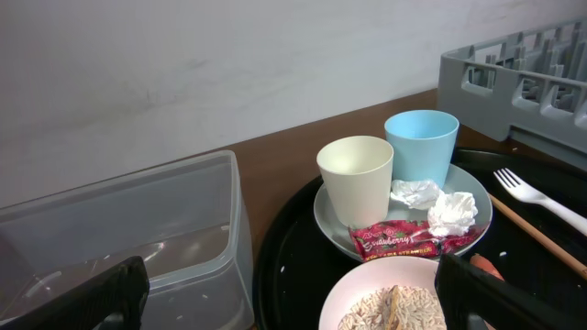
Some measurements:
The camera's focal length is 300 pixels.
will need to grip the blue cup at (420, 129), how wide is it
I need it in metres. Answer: 0.068m
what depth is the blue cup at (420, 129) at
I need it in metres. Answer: 0.356m
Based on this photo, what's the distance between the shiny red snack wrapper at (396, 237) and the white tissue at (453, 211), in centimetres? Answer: 6.9cm
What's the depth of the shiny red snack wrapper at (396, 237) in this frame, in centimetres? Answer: 28.9cm
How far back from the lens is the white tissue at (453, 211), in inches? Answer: 11.9in
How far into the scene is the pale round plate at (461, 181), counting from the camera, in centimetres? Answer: 34.8cm
